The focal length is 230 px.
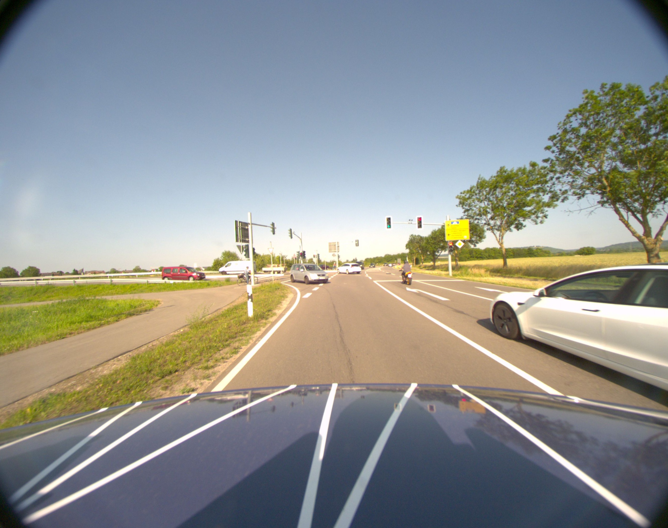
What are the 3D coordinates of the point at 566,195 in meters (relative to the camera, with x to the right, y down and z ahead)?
(17.83, -5.48, 18.13)

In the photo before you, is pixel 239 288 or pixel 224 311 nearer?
pixel 224 311

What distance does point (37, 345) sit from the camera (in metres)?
6.19

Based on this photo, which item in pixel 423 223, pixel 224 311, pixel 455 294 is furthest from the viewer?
pixel 423 223

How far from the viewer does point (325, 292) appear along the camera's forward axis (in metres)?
13.3

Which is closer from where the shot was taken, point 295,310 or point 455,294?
point 295,310

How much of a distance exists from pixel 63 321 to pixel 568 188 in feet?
97.4

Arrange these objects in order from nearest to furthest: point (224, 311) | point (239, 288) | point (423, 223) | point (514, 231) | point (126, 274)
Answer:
point (224, 311) < point (239, 288) < point (423, 223) < point (514, 231) < point (126, 274)

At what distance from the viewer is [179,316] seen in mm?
9388

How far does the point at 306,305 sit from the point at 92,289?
27.4 m

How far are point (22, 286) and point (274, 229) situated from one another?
28045 millimetres

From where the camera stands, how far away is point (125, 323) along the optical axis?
8673mm

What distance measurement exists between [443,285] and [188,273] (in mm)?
26481

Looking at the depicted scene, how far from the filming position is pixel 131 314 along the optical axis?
33.4 ft

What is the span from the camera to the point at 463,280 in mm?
19851

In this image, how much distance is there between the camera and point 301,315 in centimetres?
773

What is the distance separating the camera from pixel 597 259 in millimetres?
31290

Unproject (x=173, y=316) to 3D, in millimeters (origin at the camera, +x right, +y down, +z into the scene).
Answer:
(-6496, 2011, 9384)

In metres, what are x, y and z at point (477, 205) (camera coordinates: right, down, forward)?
(17.39, -7.49, 28.66)

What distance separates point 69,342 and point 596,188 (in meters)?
28.2

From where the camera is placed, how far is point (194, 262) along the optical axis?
2132 inches

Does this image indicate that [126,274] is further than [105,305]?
Yes

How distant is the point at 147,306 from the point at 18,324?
13.6ft
